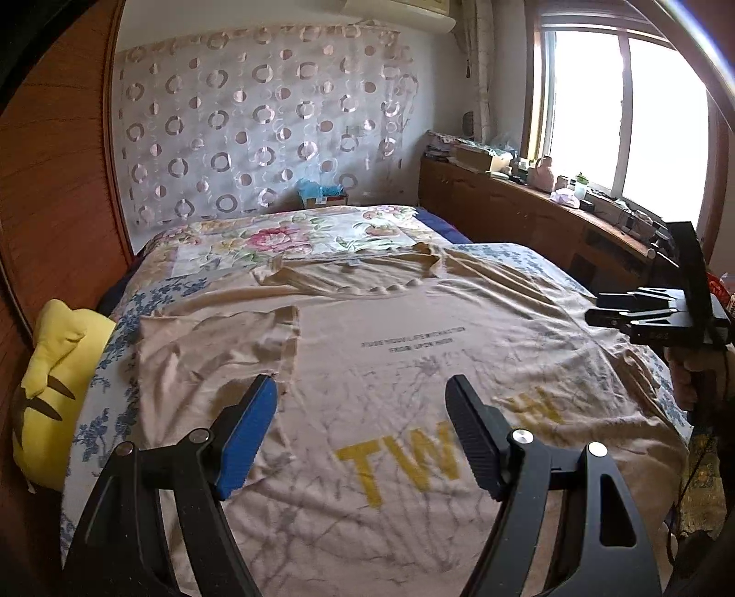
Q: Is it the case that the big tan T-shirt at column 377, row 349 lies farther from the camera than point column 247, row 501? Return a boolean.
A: true
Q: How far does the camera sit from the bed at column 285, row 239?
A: 110.3 centimetres
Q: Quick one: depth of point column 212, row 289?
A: 30.9 centimetres
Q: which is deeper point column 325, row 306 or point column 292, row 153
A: point column 292, row 153
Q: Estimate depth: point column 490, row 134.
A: 172.4 centimetres
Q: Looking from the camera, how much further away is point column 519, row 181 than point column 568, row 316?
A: 115.7 centimetres
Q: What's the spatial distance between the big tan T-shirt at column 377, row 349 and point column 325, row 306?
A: 7.9 centimetres
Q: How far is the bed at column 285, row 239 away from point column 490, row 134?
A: 179.8 centimetres
